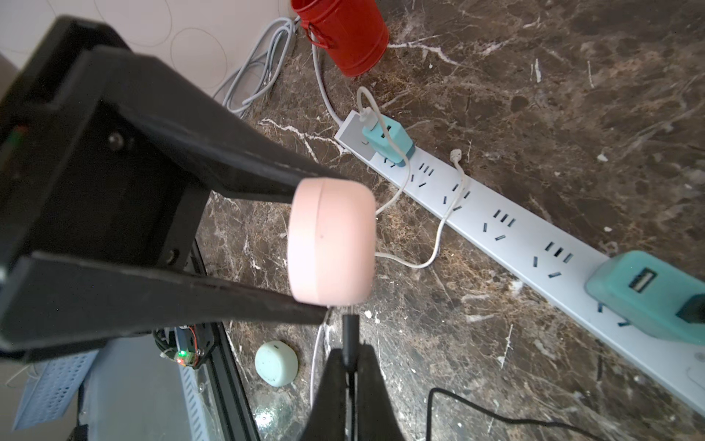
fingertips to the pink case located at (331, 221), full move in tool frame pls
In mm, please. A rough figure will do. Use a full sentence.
The TCP reaches the pink case located at (331, 221) after a tool-frame translation of 6 millimeters left, 56 millimeters up and 0 millimeters forward.
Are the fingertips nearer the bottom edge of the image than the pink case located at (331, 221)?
Yes.
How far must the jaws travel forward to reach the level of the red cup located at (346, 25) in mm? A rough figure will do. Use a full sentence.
For the fingertips to be even with the red cup located at (346, 25), the arm must advance 328 millimeters.
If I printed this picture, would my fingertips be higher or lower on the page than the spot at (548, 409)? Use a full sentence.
In the picture, the fingertips appear higher than the spot at (548, 409).
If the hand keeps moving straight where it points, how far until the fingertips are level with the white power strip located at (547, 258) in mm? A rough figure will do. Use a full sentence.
For the fingertips to be even with the white power strip located at (547, 258), the arm must advance 91 millimeters.
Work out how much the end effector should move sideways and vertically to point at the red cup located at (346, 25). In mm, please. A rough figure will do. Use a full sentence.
For a straight-on approach to the red cup located at (346, 25), shift the end effector 10 millimeters left and 155 millimeters up.
